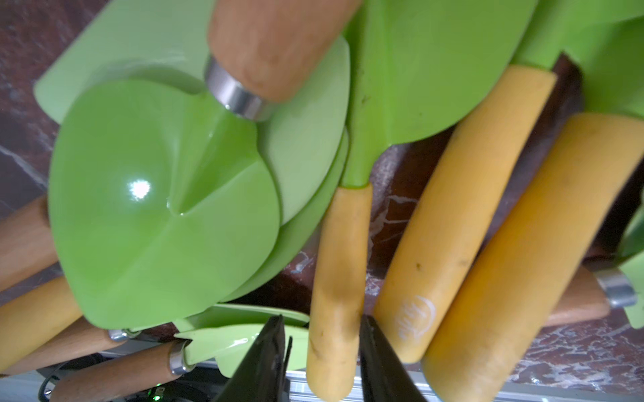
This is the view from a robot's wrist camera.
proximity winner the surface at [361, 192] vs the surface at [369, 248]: the surface at [361, 192]
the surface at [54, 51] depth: 7.2 centimeters
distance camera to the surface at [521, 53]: 5.9 centimeters
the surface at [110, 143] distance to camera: 6.5 centimeters
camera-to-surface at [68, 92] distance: 6.4 centimeters
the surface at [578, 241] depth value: 6.5 centimeters
